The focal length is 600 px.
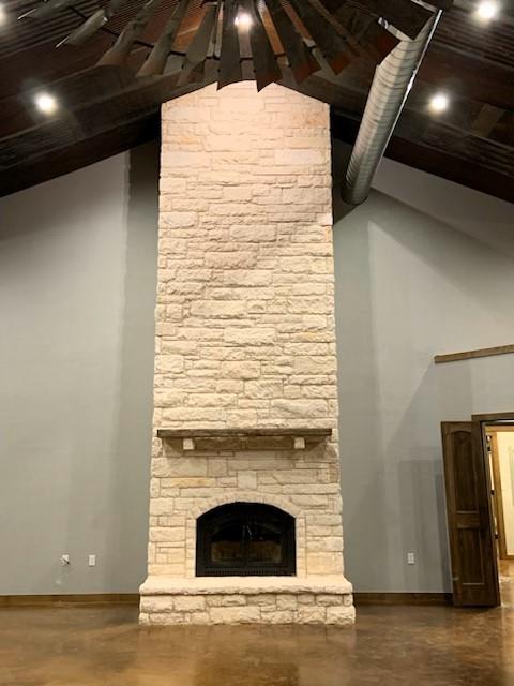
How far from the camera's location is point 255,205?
245 inches

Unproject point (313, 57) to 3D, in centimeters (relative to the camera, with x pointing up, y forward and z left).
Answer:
(152, 317, -30)

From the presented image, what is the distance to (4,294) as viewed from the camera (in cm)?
667

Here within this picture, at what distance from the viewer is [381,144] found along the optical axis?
5.50 m

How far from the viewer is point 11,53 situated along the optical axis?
4848 millimetres

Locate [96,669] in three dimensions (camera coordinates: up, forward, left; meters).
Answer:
(-2.18, 3.99, 1.07)

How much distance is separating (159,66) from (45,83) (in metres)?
2.64

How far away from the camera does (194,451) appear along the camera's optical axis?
18.7 ft

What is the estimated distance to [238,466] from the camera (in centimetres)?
569

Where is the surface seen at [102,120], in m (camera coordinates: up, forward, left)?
(2.29, 6.16, 1.60)

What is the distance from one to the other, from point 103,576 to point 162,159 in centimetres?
435

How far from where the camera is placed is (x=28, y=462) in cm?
632

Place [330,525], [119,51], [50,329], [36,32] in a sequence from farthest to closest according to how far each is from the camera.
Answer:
[50,329] > [330,525] > [36,32] > [119,51]

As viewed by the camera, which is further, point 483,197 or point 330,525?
point 483,197

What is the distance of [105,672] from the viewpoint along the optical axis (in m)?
3.93

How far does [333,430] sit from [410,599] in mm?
2018

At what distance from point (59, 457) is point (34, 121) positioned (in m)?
3.39

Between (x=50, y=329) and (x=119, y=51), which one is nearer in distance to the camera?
(x=119, y=51)

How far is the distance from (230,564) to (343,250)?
3.63m

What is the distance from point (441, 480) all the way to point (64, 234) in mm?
4994

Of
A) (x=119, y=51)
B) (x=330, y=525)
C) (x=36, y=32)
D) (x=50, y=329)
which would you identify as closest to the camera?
(x=119, y=51)

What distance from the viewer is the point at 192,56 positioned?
10.3 ft
